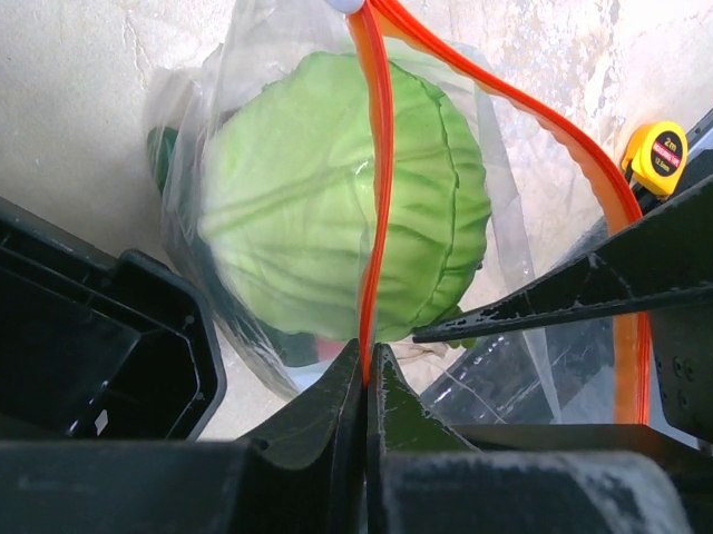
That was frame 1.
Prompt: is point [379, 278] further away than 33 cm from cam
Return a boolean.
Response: False

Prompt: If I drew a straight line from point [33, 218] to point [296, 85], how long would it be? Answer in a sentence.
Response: The estimated distance from point [296, 85] to point [33, 218] is 13.5 cm.

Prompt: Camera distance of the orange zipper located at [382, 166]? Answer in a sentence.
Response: The distance between the camera and the orange zipper located at [382, 166] comes out to 13.0 cm.

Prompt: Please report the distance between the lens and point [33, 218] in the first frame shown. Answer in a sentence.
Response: The picture puts point [33, 218] in the first frame shown at a depth of 20.8 cm.

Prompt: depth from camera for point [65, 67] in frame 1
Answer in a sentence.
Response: The distance between the camera and point [65, 67] in frame 1 comes out to 27.0 cm.

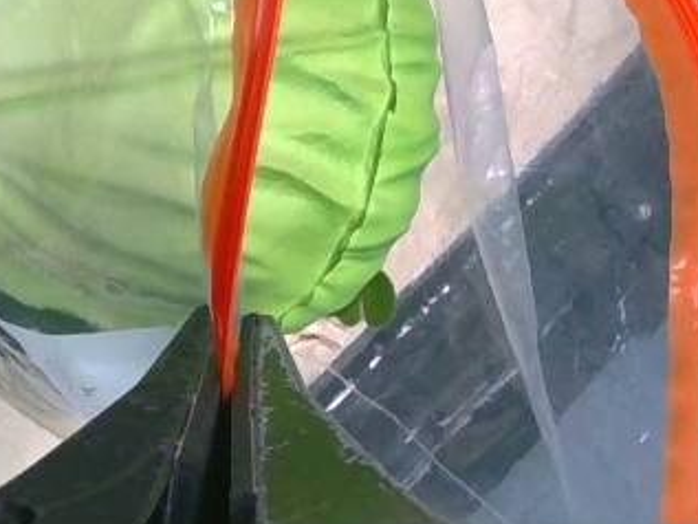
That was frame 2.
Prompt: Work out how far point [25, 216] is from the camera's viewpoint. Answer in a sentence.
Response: The camera is separated from point [25, 216] by 15.4 cm.

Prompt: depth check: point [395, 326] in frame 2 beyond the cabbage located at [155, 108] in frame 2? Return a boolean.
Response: True

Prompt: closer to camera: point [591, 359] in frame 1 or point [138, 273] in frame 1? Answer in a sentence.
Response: Of point [591, 359] in frame 1 and point [138, 273] in frame 1, the shallower in depth is point [138, 273] in frame 1.

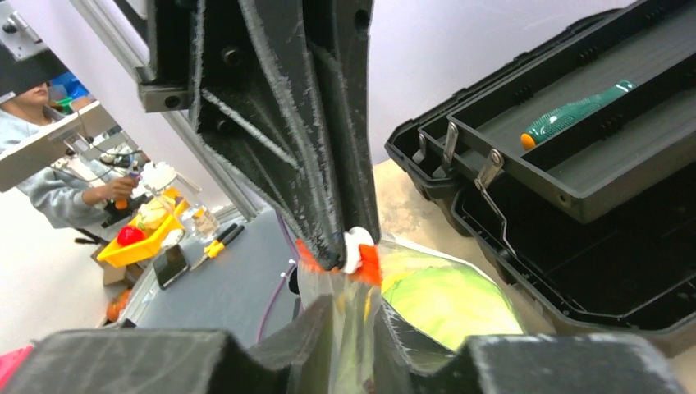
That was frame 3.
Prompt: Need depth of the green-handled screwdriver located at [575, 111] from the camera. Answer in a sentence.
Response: The picture puts the green-handled screwdriver located at [575, 111] at a depth of 24.9 cm.

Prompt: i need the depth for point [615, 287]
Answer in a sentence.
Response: From the lens, point [615, 287] is about 29.6 cm away.

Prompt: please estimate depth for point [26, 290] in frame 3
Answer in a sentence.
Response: Seen from the camera, point [26, 290] in frame 3 lies at a depth of 210.6 cm.

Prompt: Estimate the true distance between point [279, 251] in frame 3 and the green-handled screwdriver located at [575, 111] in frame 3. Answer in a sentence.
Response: The segment joining point [279, 251] in frame 3 and the green-handled screwdriver located at [575, 111] in frame 3 has a length of 53.5 cm.

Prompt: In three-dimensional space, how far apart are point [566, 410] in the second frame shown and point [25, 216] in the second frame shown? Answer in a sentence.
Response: Point [25, 216] in the second frame shown lies at a distance from point [566, 410] in the second frame shown of about 39.6 cm.

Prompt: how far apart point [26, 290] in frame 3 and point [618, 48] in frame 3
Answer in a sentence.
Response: From point [26, 290] in frame 3 to point [618, 48] in frame 3 it is 291.2 cm.

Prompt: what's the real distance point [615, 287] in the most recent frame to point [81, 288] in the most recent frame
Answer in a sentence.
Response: The actual distance between point [615, 287] in the most recent frame and point [81, 288] in the most recent frame is close to 297.5 cm.

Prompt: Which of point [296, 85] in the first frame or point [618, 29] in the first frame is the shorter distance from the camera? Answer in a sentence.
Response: Of point [296, 85] in the first frame and point [618, 29] in the first frame, nearest the camera position is point [296, 85] in the first frame.

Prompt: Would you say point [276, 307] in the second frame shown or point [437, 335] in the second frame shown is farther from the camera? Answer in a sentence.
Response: Checking point [276, 307] in the second frame shown against point [437, 335] in the second frame shown, the farther from the camera turns out to be point [437, 335] in the second frame shown.

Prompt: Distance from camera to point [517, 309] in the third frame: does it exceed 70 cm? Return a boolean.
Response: False

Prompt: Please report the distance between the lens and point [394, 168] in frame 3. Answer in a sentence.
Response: In camera coordinates, point [394, 168] in frame 3 has a depth of 71.6 cm.

